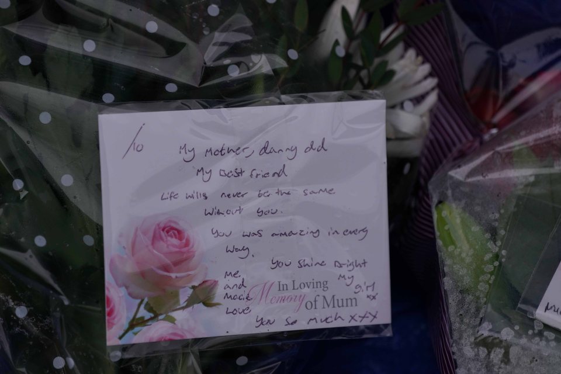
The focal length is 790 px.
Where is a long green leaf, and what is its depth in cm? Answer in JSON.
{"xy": [335, 65], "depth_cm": 36.2}
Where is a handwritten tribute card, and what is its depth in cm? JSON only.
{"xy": [244, 219], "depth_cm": 34.0}
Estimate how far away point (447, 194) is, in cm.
36.7
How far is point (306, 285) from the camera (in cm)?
34.5
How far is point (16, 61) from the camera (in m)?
0.331
